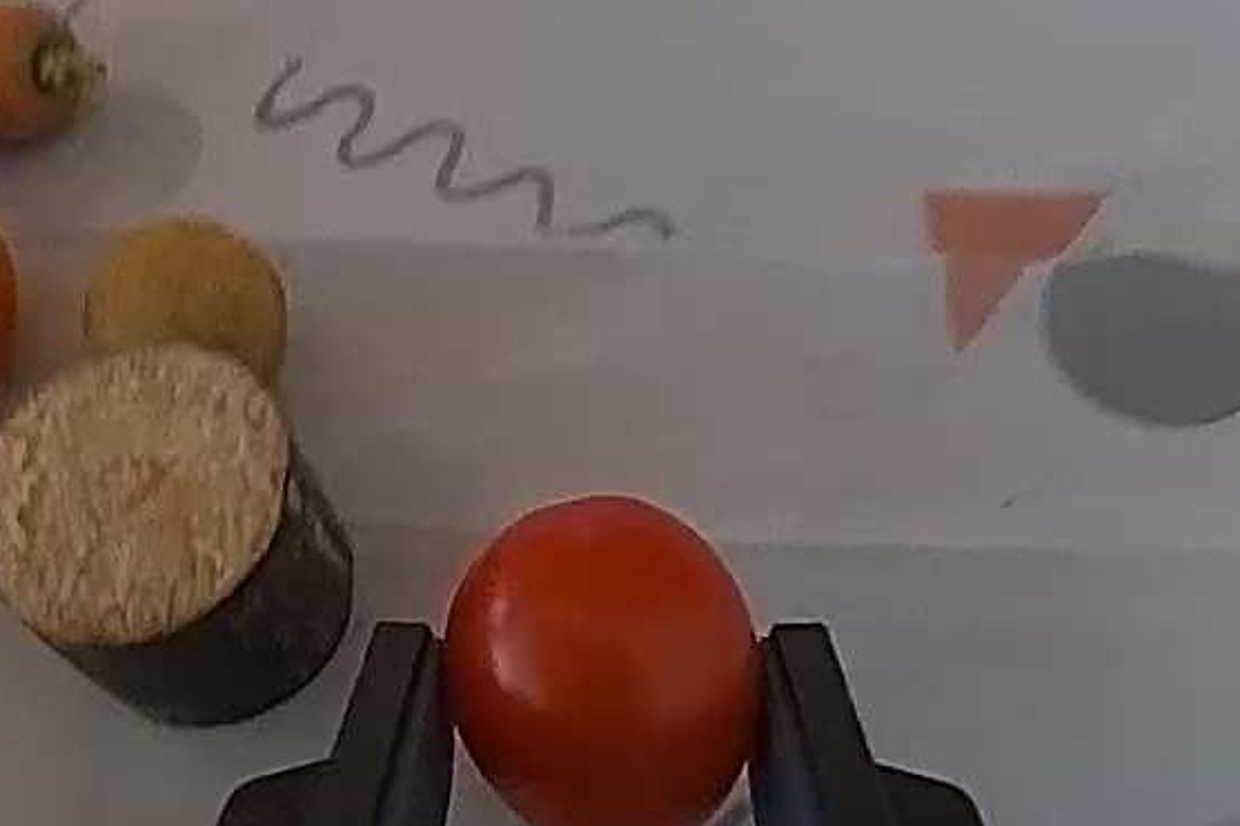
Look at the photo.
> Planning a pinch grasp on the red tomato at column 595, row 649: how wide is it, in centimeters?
2.9cm
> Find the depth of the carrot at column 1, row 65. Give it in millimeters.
184mm
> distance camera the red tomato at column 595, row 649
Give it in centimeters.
10.6cm
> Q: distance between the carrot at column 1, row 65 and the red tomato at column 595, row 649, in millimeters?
132mm
